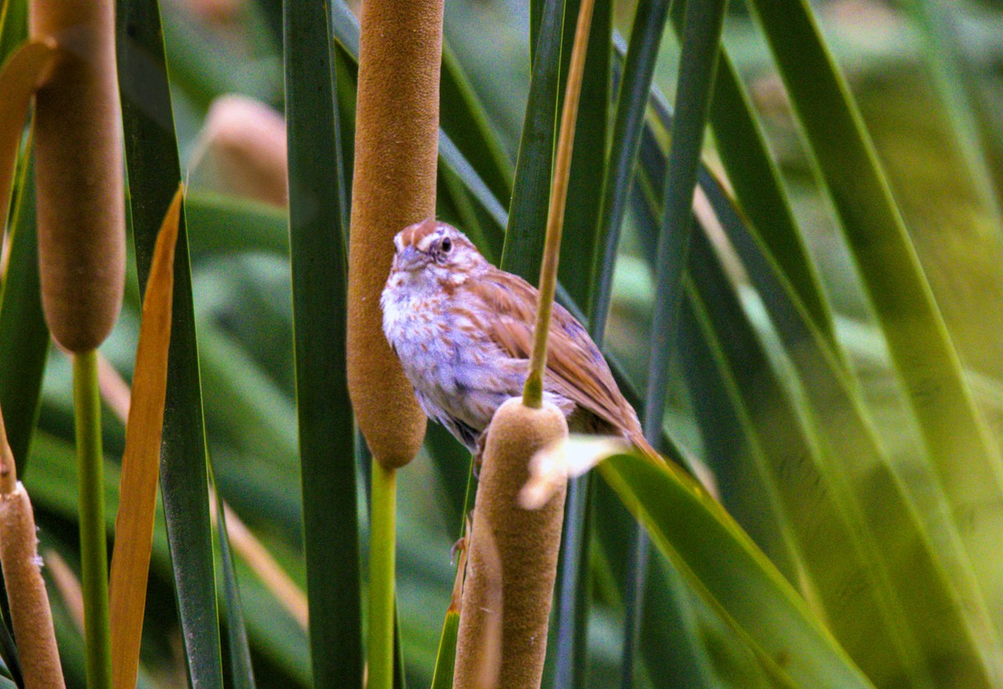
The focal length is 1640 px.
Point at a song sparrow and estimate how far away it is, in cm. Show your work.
Pixel: (488, 341)
Edges: (390, 271), (655, 456)
Apparent size = sqrt((655 - 390)**2 + (456 - 271)**2) = 323 px
True size ~ 11.0 cm
Distance from the camera = focal length * true size / apparent size = 1640 * 11.0 / 323 = 55.9 cm
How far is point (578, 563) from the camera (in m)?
0.472
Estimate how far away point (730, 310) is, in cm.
55.9
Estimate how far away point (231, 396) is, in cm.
73.9
